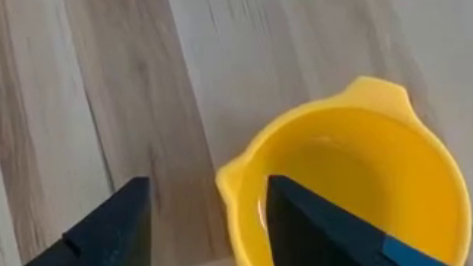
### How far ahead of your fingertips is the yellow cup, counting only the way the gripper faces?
around 2.6 inches

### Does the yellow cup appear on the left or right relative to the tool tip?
right

